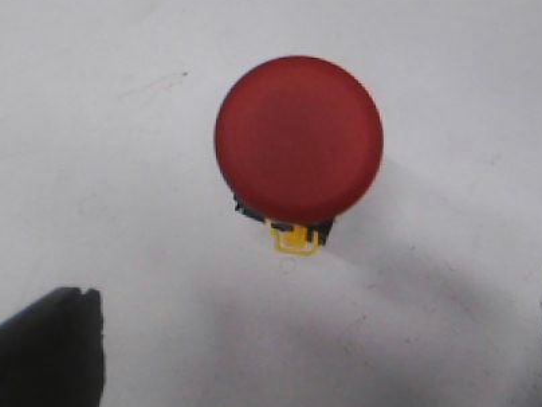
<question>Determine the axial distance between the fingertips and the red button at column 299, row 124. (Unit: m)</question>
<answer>0.05 metres ahead.</answer>
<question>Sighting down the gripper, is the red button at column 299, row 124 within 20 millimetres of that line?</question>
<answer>No</answer>
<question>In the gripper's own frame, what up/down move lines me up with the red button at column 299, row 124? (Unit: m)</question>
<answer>The gripper should go 0.03 metres up.</answer>
